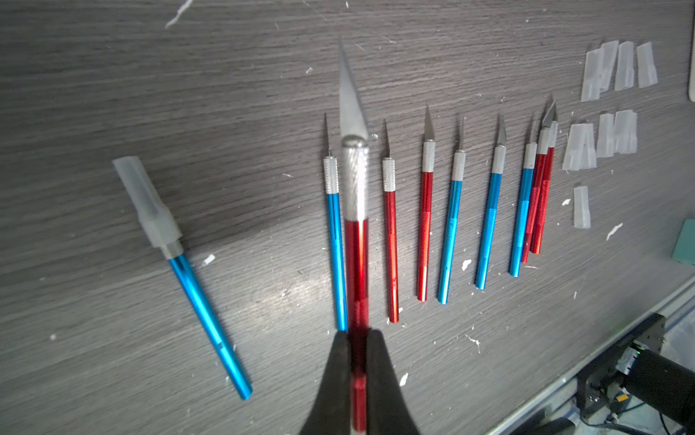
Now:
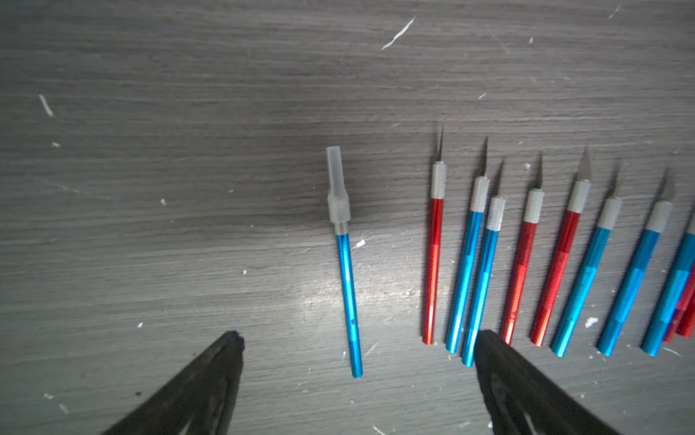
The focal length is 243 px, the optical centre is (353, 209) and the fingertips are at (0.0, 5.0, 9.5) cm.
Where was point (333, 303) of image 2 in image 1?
[195, 332]
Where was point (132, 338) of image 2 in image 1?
out of view
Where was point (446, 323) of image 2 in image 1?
[333, 309]
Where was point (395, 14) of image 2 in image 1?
out of view
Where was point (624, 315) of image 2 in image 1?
[488, 251]
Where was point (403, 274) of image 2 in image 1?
[272, 277]
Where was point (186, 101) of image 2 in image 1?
out of view
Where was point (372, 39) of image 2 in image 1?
[147, 16]
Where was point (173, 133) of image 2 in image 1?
out of view
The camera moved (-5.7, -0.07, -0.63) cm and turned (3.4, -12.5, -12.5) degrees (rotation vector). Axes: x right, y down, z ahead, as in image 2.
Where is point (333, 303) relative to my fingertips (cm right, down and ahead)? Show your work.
In image 1: (195, 332)
Lens distortion: small
Corrected for the turn = (195, 332) rotated by (-3.4, 12.5, 12.5) degrees = (237, 306)
Parallax in x = 237 − 333 = -96 px
Pixels from centre = 237 − 353 = -116 px
Depth = (focal length × move right − pixels from centre × move ahead) ÷ parallax = (243 × (-5.7) − (-116) × (-0.63)) ÷ (-96) = (-1385.1 − 73.08) ÷ (-96) = -1458.18 ÷ (-96) = 15.2 cm
Right of the camera ≈ -1.3 cm
Down from the camera ≈ 5.5 cm
From the fingertips = (right, down, depth) − fingertips = (-1.3, 5.5, 15.2) − (0.0, 5.0, 9.5) = (-1.3, 0.5, 5.7) cm
Is that point where the fingertips would close? no
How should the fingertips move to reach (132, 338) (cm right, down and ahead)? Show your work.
In image 1: out of view, so can't triangulate
Depth by eye ≈ 14.1 cm
Right of the camera ≈ -12.9 cm
Down from the camera ≈ 7.0 cm
From the fingertips = (right, down, depth) − fingertips = (-12.9, 7.0, 14.1) − (0.0, 5.0, 9.5) = (-12.9, 2.0, 4.6) cm
Is that point where the fingertips would close? no
